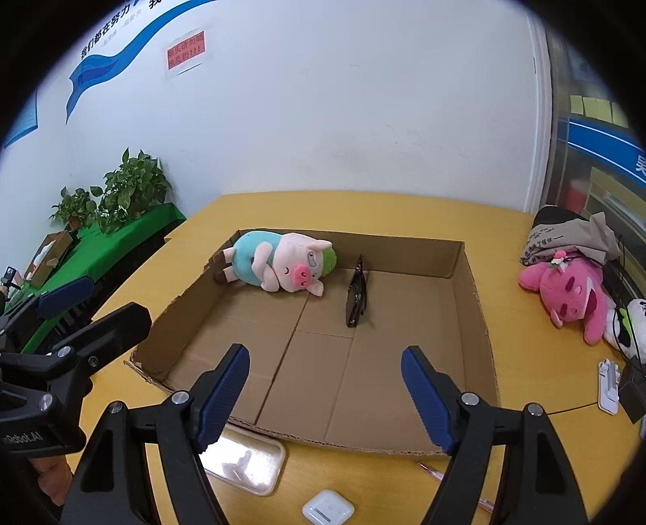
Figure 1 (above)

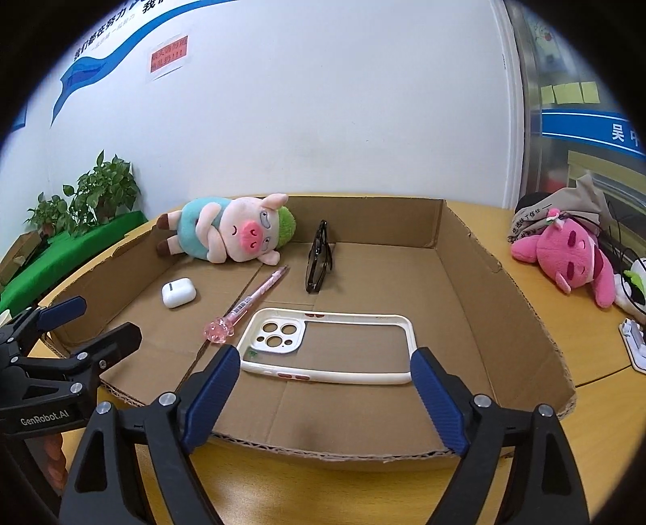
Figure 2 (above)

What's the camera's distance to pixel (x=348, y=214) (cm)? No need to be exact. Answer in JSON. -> {"estimate_cm": 37}
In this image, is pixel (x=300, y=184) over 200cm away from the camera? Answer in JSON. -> {"estimate": false}
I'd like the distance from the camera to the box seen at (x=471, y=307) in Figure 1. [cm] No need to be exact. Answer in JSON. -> {"estimate_cm": 33}
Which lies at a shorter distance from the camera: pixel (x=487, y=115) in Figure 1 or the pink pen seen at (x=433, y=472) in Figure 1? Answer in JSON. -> {"estimate": "pink pen seen at (x=433, y=472) in Figure 1"}
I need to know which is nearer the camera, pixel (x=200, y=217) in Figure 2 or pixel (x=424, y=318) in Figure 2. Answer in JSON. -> {"estimate": "pixel (x=424, y=318) in Figure 2"}
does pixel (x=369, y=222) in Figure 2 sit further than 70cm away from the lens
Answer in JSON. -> {"estimate": false}
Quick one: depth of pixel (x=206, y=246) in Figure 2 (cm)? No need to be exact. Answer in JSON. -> {"estimate_cm": 33}
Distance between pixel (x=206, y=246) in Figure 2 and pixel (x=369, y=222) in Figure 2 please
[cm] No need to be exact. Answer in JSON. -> {"estimate_cm": 25}
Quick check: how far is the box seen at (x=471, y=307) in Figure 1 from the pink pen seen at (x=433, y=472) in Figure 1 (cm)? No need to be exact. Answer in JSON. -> {"estimate_cm": 25}
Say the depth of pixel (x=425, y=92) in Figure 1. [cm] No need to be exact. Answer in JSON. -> {"estimate_cm": 60}
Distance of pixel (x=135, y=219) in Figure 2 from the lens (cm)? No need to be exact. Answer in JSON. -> {"estimate_cm": 99}
